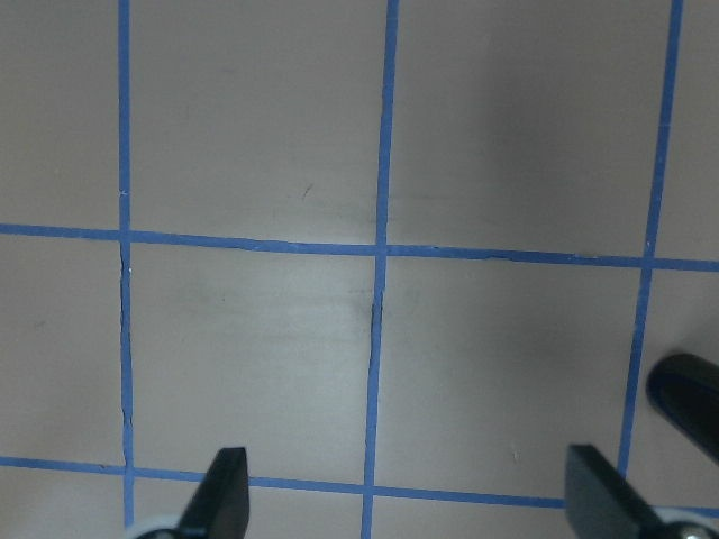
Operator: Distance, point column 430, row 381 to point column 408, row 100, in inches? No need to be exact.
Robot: approximately 10 inches
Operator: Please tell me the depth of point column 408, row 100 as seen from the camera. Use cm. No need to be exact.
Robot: approximately 46 centimetres
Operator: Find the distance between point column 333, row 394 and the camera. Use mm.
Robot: approximately 498 millimetres
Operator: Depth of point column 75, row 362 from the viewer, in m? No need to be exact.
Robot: approximately 0.51 metres
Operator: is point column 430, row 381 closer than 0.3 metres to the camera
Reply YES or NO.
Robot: NO
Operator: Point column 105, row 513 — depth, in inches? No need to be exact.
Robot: approximately 21 inches
